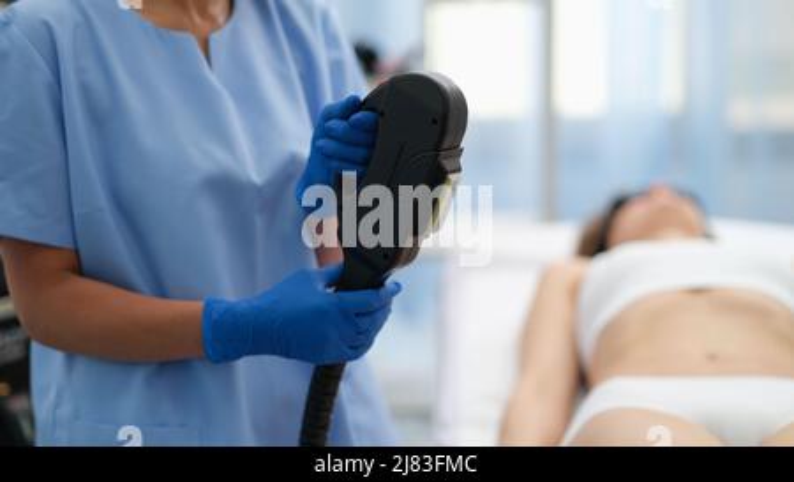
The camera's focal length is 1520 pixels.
**How wide is the laser hair removal handpiece near (392, 168), so I know how far to open the claw? Reply in plain English.**
Around 9 centimetres, I'd say.

**Give the 3D distance separating the laser hair removal handpiece near (392, 168) and the blue nitrile glove near (299, 322). Reply in plain English.**
Estimated: 17 centimetres.

**Give me the range from the camera to the laser hair removal handpiece near (392, 168). Reply in plain English.**
Looks like 129 centimetres.

**What is the longest measurement of the laser hair removal handpiece near (392, 168)? Reply in plain English.**
33 centimetres or so.

